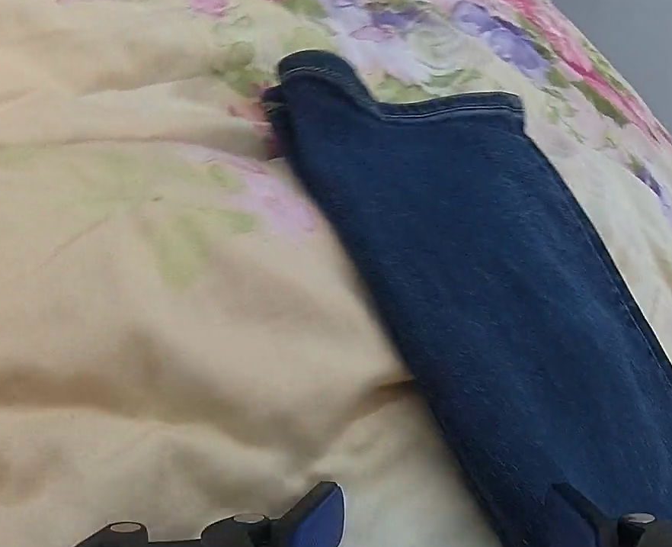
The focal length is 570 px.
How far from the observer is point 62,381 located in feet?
0.40

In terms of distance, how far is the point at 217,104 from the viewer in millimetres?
223

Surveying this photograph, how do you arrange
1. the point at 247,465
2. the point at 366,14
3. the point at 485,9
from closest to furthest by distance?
1. the point at 247,465
2. the point at 366,14
3. the point at 485,9

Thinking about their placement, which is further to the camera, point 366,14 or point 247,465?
point 366,14

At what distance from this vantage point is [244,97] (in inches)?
9.33

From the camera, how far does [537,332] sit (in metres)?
0.22

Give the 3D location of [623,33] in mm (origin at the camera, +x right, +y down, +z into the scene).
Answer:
(904, -842, 1606)

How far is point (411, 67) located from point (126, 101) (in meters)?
0.19

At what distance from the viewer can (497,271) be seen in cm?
23.2

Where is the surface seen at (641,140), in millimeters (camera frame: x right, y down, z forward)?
(312, -151, 527)

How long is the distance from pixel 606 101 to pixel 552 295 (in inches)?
14.12

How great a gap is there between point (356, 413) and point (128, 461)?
0.236 feet

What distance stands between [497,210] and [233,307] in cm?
15.1

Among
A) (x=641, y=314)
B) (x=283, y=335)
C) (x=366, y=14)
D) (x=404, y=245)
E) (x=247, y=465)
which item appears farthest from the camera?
(x=366, y=14)

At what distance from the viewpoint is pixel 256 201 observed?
17.6 centimetres

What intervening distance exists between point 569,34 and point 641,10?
50.66 inches

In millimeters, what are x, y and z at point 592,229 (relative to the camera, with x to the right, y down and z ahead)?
(145, -28, 302)

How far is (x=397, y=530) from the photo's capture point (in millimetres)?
154

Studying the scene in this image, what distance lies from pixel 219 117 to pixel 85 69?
0.06 m

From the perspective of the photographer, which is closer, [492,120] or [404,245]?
[404,245]

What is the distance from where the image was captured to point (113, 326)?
0.437ft

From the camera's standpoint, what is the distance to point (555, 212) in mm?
291
